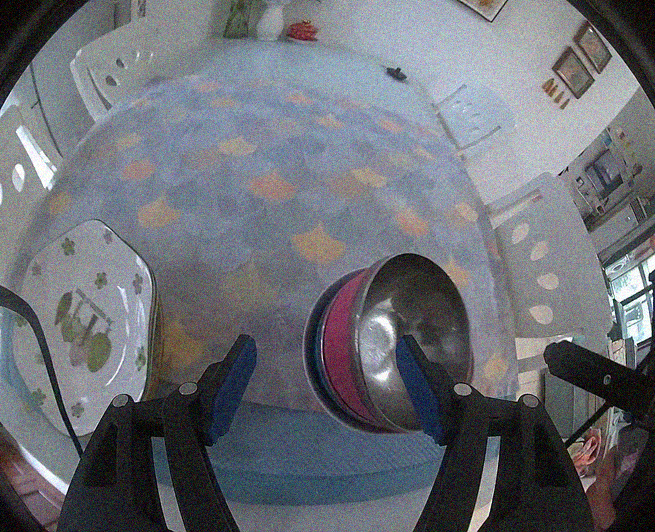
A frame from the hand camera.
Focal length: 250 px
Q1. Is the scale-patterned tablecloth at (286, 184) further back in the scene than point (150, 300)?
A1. Yes

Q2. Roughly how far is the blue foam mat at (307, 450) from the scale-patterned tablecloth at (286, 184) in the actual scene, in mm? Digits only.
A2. 294

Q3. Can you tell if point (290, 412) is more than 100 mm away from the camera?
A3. Yes

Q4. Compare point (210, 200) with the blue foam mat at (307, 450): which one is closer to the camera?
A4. blue foam mat at (307, 450)

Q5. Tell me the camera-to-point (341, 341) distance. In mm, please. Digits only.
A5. 132

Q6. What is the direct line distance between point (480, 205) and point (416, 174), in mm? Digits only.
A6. 154

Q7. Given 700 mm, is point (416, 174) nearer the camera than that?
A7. Yes

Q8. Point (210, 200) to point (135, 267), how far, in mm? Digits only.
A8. 126

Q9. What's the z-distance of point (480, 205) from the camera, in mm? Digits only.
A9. 412

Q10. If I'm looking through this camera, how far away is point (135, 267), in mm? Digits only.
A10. 165

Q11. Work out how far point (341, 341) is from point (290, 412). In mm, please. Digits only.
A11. 115

